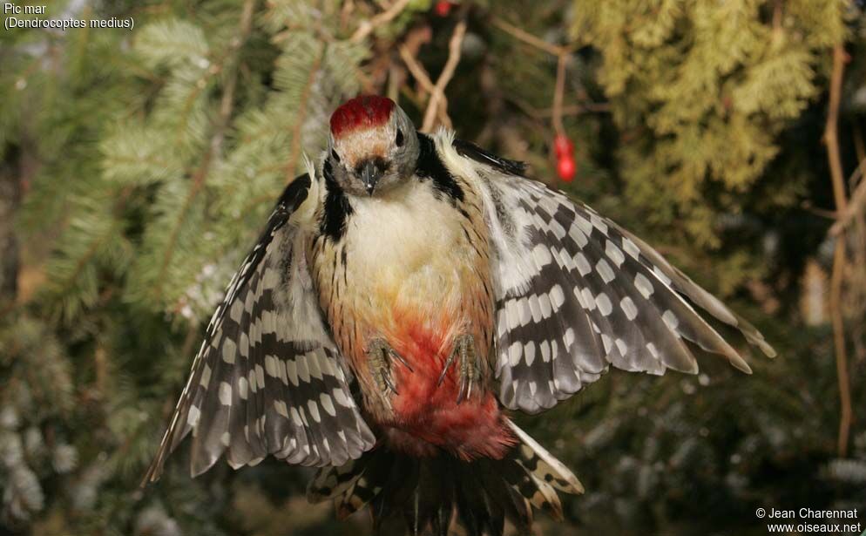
I need to know: is pixel x=816, y=349 nearer the camera than pixel x=476, y=377 is? Return a boolean.
false
Need to know the nearer one: pixel x=82, y=151 or pixel x=743, y=24.
pixel x=743, y=24
What is the distance between the camera and the thin twig near x=838, y=246?
about 54.1 centimeters
